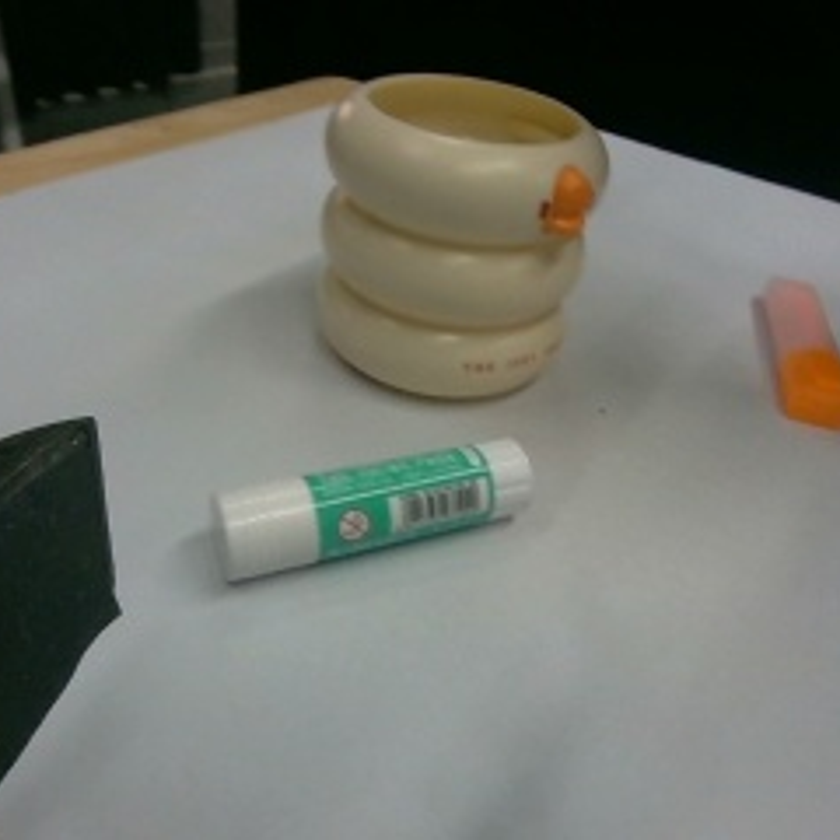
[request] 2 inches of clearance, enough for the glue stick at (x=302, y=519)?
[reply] yes
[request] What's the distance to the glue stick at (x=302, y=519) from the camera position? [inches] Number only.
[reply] 8.3
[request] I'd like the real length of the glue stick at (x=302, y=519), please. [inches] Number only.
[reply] 3.8
